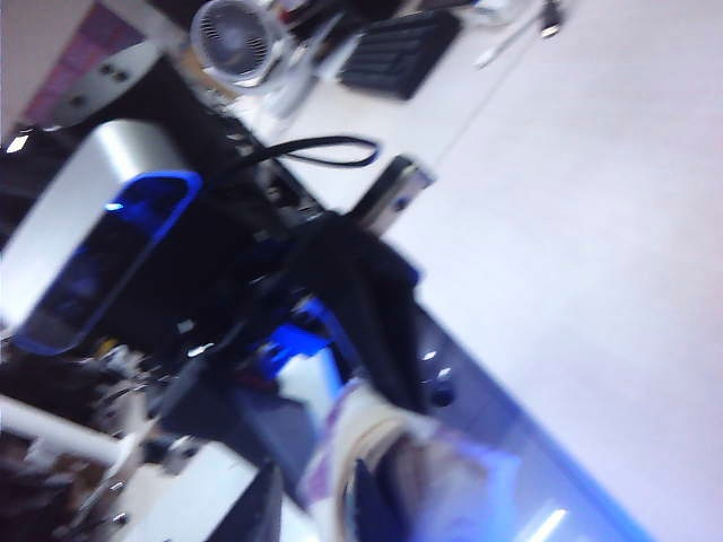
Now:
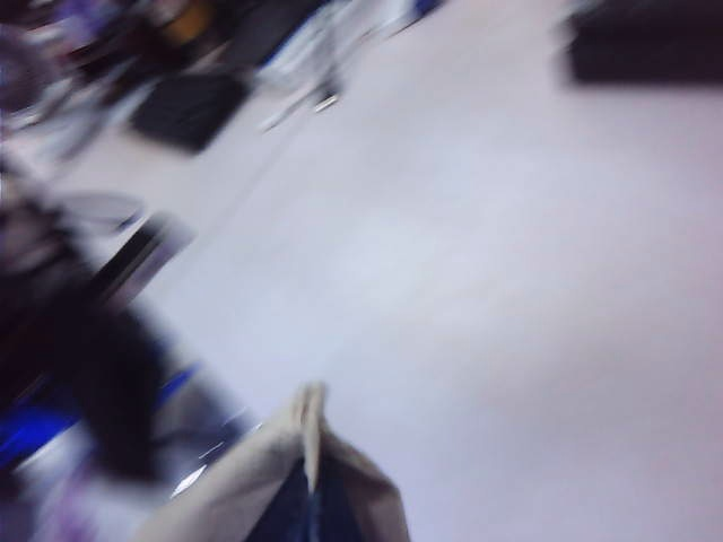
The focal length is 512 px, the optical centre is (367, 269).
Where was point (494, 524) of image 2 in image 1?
out of view
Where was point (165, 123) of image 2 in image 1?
[374, 73]
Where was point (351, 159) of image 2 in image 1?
[583, 91]
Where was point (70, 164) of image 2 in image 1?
[287, 121]
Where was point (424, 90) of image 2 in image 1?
[680, 2]
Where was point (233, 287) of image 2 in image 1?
[446, 232]
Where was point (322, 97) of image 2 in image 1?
[544, 25]
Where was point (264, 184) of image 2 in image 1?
[478, 126]
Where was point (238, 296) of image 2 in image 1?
[453, 241]
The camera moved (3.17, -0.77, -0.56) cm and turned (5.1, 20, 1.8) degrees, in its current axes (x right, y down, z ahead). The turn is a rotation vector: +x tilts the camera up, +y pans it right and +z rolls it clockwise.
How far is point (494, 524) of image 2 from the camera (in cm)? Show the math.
In image 1: out of view, so can't triangulate
Depth ~ 24.3 cm
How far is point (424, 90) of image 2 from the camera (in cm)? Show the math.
In image 1: (680, 2)
Lens distortion: small
With the camera's turn undone = (680, 2) rotated by (-5.1, -20, -1.8) degrees = (458, 81)
Parallax in x = 458 - 424 = 34 px
Pixels from centre = 458 - 367 = 91 px
Depth = (focal length * move right - pixels from centre * move ahead) / parallax = (512 * 3.17 - 91 * (-0.56)) / 34 = (1623.04 - (-50.96)) / 34 = 1674 / 34 = 49.2 cm
